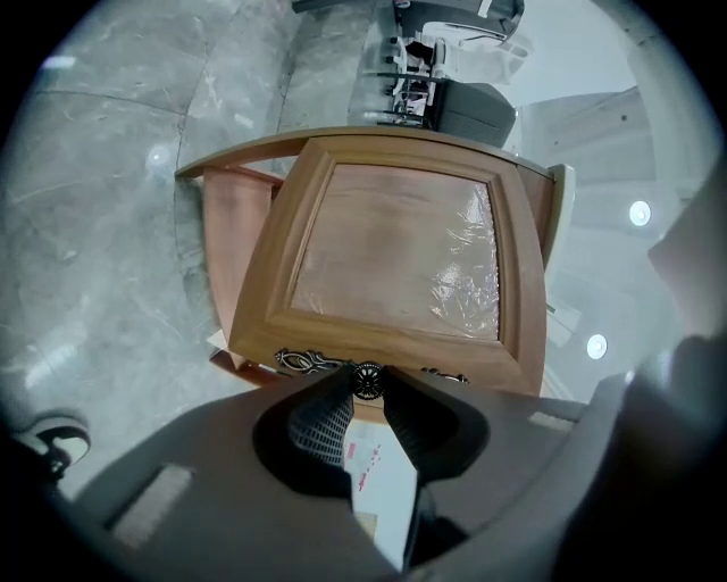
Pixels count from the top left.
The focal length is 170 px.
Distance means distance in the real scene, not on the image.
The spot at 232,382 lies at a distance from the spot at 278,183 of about 0.796 metres.
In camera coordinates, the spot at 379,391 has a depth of 0.094 metres.
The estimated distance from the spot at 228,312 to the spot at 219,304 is 0.039 metres.
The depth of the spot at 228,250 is 0.371 metres.
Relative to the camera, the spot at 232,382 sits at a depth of 0.562 metres.
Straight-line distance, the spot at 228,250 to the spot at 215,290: 0.108 metres.
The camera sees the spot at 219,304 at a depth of 0.366 metres.
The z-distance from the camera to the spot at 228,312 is 0.396 metres.
